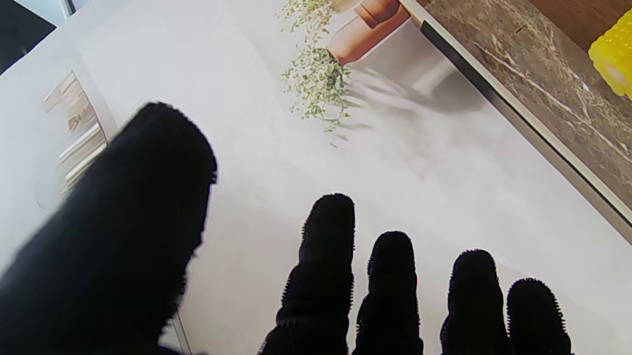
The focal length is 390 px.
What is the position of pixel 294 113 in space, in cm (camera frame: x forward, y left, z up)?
(75.3, 3.7, 12.1)

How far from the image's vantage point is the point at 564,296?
1.538 ft

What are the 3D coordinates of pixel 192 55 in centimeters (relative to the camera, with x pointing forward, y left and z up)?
(90.9, 26.9, 26.9)

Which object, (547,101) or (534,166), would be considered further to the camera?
(534,166)

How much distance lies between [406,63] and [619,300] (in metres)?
0.49

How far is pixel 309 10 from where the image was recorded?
815mm

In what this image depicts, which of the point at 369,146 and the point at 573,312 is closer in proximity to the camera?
the point at 573,312

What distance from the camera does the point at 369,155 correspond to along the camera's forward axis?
2.181 ft

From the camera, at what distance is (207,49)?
2.943ft

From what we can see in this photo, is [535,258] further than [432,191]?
No

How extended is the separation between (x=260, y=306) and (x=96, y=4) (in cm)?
95.3

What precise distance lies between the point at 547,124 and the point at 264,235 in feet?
1.57

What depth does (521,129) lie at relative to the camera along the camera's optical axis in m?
0.55

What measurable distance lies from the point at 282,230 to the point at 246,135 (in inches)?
8.44

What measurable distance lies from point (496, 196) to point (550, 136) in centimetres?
13.1

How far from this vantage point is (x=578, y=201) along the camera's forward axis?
0.49 m

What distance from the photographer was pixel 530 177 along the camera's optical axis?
536 mm

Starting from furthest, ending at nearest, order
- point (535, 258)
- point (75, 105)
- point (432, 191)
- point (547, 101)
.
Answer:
point (75, 105) > point (432, 191) > point (535, 258) > point (547, 101)

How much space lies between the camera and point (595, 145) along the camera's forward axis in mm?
364

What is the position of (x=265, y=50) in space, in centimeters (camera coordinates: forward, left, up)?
(83.0, 10.1, 26.3)

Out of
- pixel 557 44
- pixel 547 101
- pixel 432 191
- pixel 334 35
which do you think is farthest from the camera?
pixel 334 35

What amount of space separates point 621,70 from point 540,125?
294 millimetres

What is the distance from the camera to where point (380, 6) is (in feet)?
2.46
